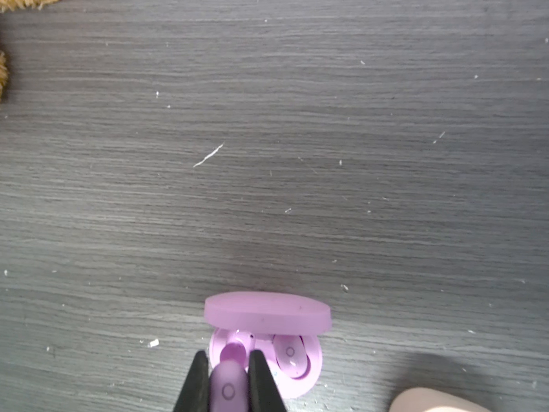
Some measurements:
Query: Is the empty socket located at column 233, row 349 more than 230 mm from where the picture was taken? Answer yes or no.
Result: no
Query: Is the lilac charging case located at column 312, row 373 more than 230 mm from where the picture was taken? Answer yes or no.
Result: no
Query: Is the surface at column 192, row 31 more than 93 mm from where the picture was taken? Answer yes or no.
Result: yes
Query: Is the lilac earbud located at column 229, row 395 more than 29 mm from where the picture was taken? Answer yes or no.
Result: yes
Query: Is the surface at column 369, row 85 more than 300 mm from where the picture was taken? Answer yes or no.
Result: no
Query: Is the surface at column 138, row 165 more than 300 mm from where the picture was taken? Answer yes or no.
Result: no
